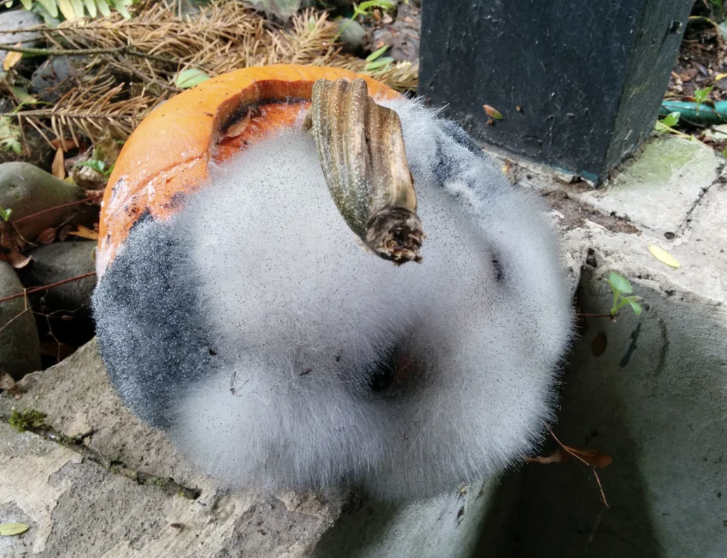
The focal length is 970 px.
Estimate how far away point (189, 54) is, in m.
0.856
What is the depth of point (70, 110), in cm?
77.3
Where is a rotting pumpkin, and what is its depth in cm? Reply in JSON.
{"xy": [318, 306], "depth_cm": 40.5}
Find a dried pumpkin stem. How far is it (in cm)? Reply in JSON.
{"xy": [365, 168], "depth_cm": 38.5}
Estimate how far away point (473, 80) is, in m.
0.700
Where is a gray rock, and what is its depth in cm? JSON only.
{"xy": [62, 270], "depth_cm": 69.0}
